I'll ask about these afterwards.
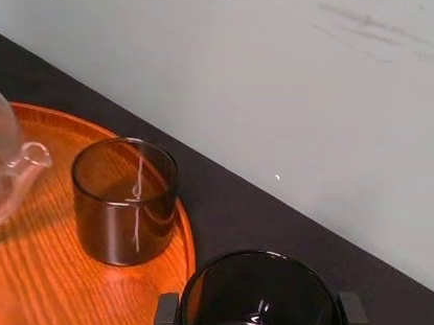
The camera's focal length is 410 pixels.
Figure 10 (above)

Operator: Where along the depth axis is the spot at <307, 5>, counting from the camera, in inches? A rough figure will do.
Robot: 12in
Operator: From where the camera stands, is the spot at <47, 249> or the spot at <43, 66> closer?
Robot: The spot at <47, 249>
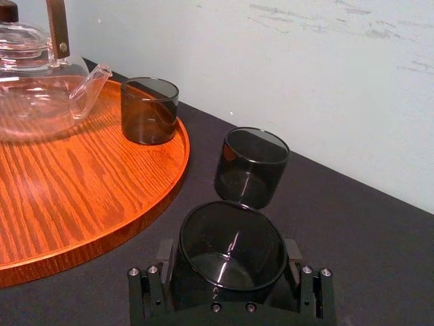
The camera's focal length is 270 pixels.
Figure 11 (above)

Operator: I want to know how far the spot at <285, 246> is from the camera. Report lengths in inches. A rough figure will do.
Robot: 7in
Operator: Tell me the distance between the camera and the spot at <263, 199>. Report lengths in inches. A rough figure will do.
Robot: 11in
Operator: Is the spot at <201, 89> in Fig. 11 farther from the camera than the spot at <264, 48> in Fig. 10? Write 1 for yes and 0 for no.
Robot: 1
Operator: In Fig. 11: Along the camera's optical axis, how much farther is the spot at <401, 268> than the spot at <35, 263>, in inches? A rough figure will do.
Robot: 3in
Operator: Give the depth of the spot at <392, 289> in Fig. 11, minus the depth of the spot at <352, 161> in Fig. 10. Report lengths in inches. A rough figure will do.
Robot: -4in
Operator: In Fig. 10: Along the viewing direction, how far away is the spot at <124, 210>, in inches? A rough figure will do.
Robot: 10in
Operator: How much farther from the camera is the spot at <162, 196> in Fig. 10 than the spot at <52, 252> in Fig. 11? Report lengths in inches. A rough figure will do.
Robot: 3in
